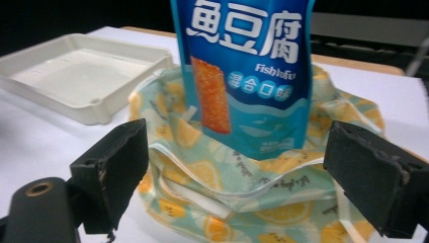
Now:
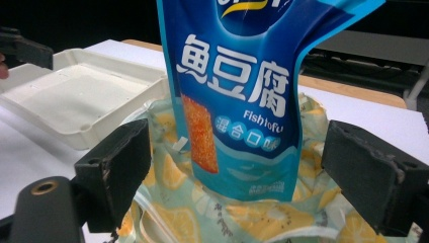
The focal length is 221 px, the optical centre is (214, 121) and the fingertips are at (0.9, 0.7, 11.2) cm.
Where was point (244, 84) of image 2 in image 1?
[255, 38]
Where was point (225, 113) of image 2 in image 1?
[237, 69]
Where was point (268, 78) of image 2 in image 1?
[279, 28]
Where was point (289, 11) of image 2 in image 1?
out of view
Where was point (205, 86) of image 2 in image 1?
[217, 45]
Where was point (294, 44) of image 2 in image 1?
out of view
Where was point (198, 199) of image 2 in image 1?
[216, 150]
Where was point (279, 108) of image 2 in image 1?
[292, 54]
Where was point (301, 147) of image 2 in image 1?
[309, 101]
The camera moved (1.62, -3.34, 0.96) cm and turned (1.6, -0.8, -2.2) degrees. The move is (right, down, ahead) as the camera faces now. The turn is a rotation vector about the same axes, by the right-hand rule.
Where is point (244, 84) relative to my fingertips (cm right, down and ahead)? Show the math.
Same point in image 1: (255, 38)
Lens distortion: small
Without the rotation = (255, 38) rotated by (-1.6, 0.8, 2.2) degrees = (261, 46)
Shift in y = 46 - 84 = -38 px
Pixels from centre = 46 - 121 = -75 px
Depth = (focal length * move down - pixels from centre * move ahead) / shift = (221 * (-3.34) - (-75) * 0.96) / (-38) = (-738.14 - (-72)) / (-38) = -666.14 / (-38) = 17.5 cm
Right of the camera = (x - centre x) * depth / focal length = (244 - 214) * 17.5 / 221 = 2.4 cm
Down from the camera = (y - centre y) * depth / focal length = (84 - 121) * 17.5 / 221 = -2.9 cm
From the fingertips = (right, down, depth) - fingertips = (2.4, -2.9, 17.5) - (0.9, 0.7, 11.2) = (1.5, -3.6, 6.3) cm
Would the fingertips close on that exact spot? no
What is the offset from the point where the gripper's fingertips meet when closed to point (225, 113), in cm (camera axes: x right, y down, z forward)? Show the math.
Same point in image 1: (237, 69)
Lens distortion: small
Without the rotation = (237, 69) rotated by (-1.6, 0.8, 2.2) degrees = (242, 76)
Shift in y = 76 - 113 = -37 px
Pixels from centre = 76 - 121 = -45 px
Depth = (focal length * move down - pixels from centre * move ahead) / shift = (221 * (-3.34) - (-45) * 0.96) / (-37) = (-738.14 - (-43.2)) / (-37) = -694.94 / (-37) = 18.8 cm
Right of the camera = (x - centre x) * depth / focal length = (225 - 214) * 18.8 / 221 = 0.9 cm
Down from the camera = (y - centre y) * depth / focal length = (113 - 121) * 18.8 / 221 = -0.7 cm
From the fingertips = (right, down, depth) - fingertips = (0.9, -0.7, 18.8) - (0.9, 0.7, 11.2) = (0.0, -1.4, 7.6) cm
Would the fingertips close on that exact spot? no
